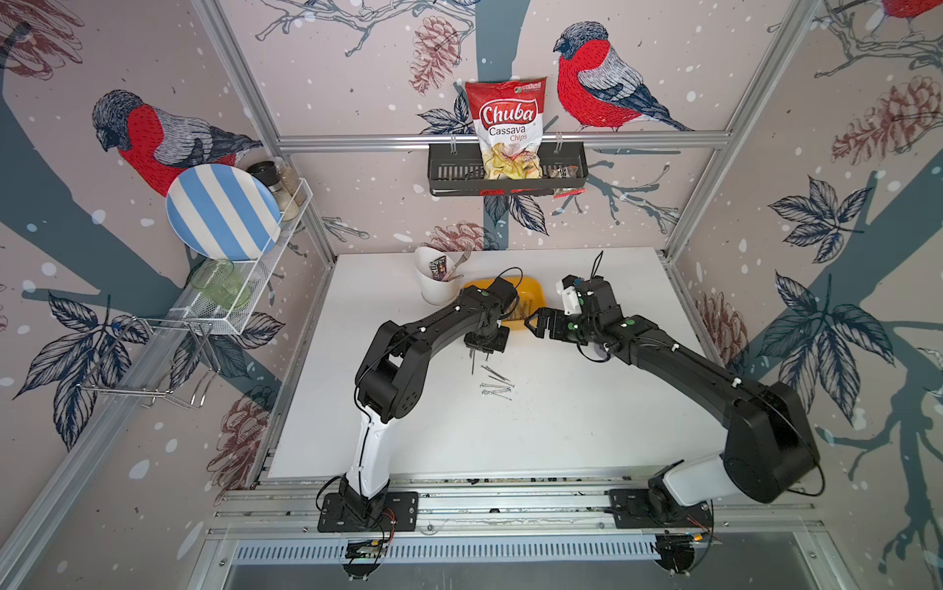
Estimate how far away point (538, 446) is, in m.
0.834
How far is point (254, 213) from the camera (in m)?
0.783
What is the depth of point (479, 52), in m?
0.825
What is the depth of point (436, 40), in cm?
80.6
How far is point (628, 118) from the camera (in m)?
0.945
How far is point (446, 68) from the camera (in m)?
0.848
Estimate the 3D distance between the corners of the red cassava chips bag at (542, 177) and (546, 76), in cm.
22.1
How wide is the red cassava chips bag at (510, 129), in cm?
15.8
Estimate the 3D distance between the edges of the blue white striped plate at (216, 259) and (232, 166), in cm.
19.8
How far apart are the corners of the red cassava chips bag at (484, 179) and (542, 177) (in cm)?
14.6
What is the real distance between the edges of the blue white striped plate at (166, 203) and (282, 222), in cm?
19.7
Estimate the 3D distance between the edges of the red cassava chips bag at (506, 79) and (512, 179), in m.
0.216
